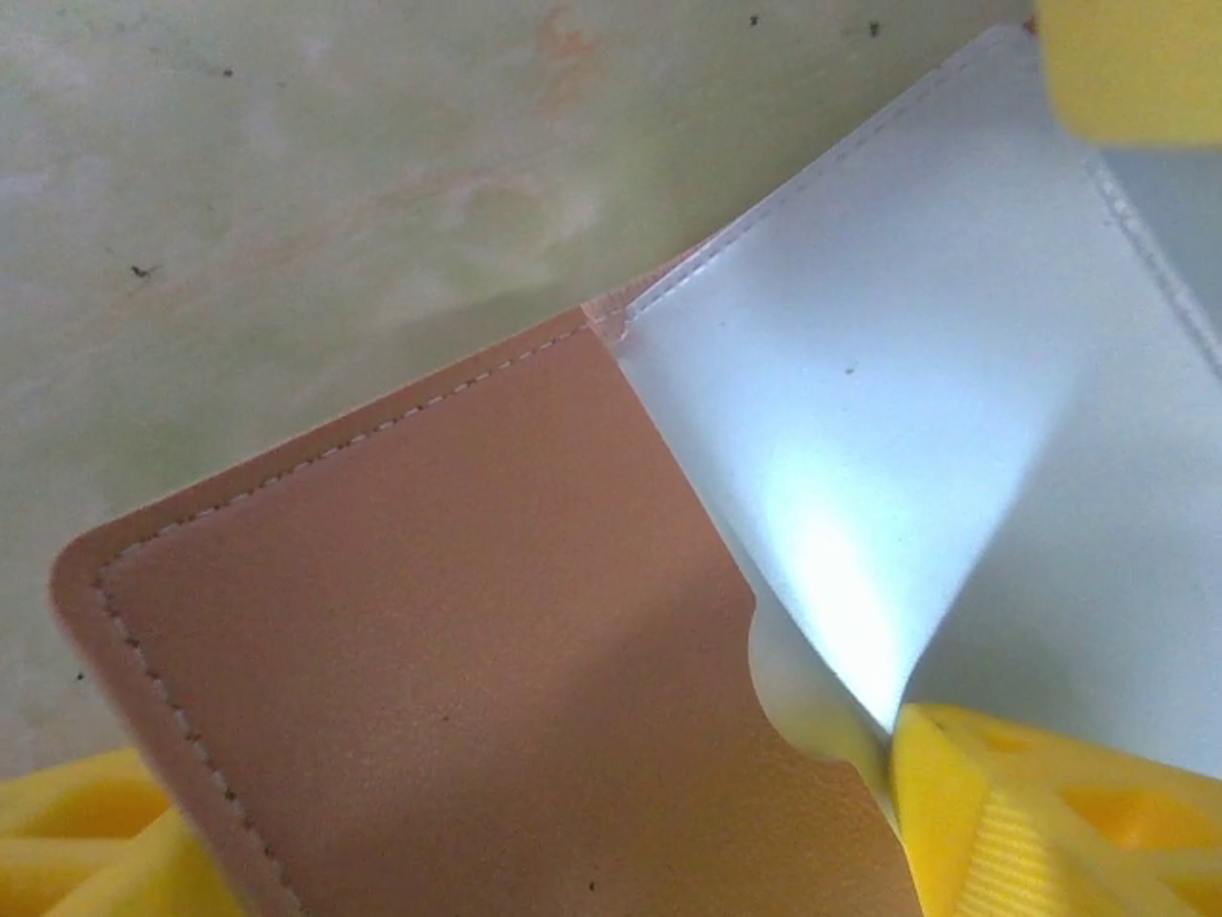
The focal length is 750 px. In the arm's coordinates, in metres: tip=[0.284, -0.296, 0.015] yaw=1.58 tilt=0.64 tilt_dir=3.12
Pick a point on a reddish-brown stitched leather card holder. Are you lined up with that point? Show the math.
Reddish-brown stitched leather card holder: pixel (442, 652)
Spot straight below the gripper: (619, 692)
Gap right in the picture: about -0.018 m
Gap up in the picture: about 0.007 m
Picture right, in the arm's axes = (cos(yaw), sin(yaw)) = (cos(1.58), sin(1.58)) = (-0.009, 1.000)
Picture up, in the arm's axes = (-sin(yaw), cos(yaw)) = (-1.000, -0.009)
Move = gap right * picture right + gap up * picture up = -0.018 * (-0.009, 1.000) + 0.007 * (-1.000, -0.009) = (-0.007, -0.018) m
New position = tip + move = (0.284, -0.296) + (-0.007, -0.018) = (0.277, -0.314) m
Distance to move = sqrt((-0.007)^2 + (-0.018)^2) = 0.019 m
Lined up (within 0.02 m)? 0.019 < 0.02, so yes
